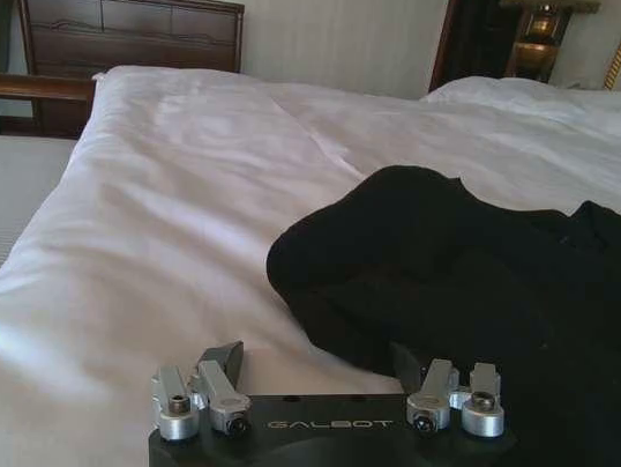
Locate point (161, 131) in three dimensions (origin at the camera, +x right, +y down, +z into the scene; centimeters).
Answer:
(-20.8, -14.2, 63.1)

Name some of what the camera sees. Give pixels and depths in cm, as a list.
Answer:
- rounded black sleeve (383, 258): 27.5 cm

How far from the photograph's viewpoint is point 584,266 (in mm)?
295

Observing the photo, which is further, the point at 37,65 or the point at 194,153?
the point at 37,65

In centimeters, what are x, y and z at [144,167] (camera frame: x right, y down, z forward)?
(-16.7, -6.7, 45.5)

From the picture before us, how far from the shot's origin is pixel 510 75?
100.52 inches

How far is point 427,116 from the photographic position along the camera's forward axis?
1.041m

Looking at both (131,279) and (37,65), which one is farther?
(37,65)

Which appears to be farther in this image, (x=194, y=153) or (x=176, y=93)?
(x=176, y=93)

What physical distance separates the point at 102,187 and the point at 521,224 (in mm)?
328

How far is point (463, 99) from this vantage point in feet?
4.995

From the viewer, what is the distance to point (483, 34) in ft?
11.043

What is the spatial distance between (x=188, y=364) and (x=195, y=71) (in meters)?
1.131

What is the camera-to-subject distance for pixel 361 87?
347.7 centimetres

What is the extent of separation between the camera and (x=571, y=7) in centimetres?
222.0

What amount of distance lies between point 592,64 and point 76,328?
8.858ft

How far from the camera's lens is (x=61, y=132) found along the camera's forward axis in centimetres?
248.2

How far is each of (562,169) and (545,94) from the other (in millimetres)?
897
